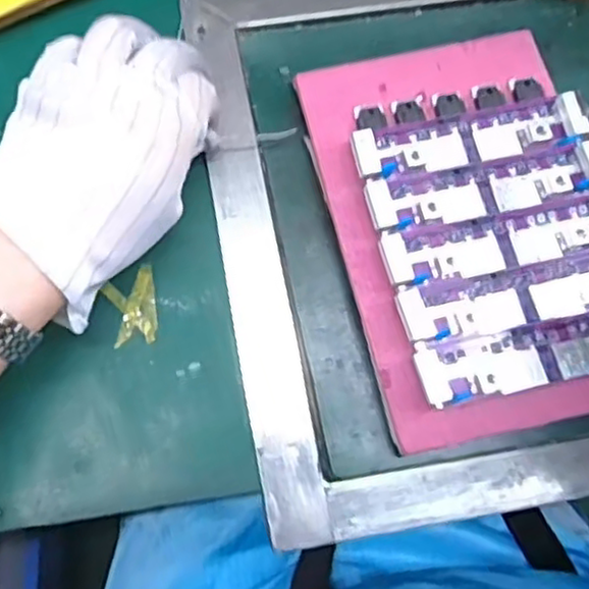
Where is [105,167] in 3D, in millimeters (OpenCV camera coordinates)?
(-76, -51, 264)

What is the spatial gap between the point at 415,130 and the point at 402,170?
0.081 feet

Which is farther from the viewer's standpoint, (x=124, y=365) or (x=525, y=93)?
(x=525, y=93)

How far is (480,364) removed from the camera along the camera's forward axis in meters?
0.340

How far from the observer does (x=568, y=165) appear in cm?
36.8

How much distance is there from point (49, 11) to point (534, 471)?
0.341m

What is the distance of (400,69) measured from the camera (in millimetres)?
377

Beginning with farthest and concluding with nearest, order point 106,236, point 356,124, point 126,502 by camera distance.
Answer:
point 356,124 > point 126,502 > point 106,236

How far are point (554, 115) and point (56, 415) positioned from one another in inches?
11.57

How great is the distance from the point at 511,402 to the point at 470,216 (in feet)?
0.292

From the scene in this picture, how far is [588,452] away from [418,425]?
8.5 cm

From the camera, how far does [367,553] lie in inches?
18.18

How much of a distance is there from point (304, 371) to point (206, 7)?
0.209 m

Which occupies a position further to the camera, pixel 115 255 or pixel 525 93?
pixel 525 93

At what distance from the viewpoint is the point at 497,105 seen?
0.376 m

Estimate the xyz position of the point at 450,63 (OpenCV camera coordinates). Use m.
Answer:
(0.086, -0.130, 0.381)

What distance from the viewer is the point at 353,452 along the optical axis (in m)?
0.350

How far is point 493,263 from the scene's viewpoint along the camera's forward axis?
1.162 feet

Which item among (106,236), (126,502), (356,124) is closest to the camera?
(106,236)

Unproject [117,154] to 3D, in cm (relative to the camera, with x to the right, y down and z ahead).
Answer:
(-7.1, -5.7, 26.4)

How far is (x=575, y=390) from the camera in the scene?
0.356 meters

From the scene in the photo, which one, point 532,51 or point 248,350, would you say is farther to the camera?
point 532,51

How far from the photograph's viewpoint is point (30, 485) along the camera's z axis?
1.053 ft
